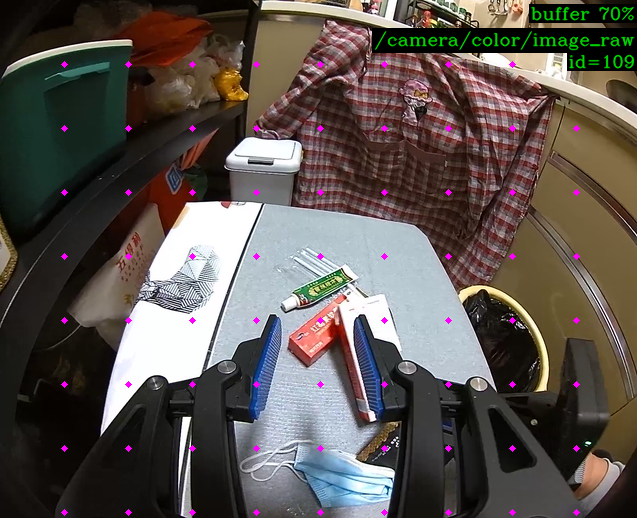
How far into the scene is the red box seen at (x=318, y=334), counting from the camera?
About 25.1 cm
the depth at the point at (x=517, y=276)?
About 51.1 cm
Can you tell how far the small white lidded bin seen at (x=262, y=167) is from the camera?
About 55.5 cm
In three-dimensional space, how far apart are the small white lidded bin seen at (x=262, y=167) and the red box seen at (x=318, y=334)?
About 44.9 cm
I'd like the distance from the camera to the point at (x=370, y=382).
About 7.9 cm
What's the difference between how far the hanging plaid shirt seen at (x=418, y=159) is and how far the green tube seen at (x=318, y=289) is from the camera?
About 36.5 cm
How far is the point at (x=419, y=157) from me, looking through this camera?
About 67.9 cm
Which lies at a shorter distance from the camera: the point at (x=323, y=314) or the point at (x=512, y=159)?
The point at (x=323, y=314)
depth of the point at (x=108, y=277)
About 24.1 cm
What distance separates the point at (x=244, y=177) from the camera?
About 57.9 cm
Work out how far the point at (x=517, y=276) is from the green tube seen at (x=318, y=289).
About 57.9 cm
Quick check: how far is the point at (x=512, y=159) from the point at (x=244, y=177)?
About 72.7 cm
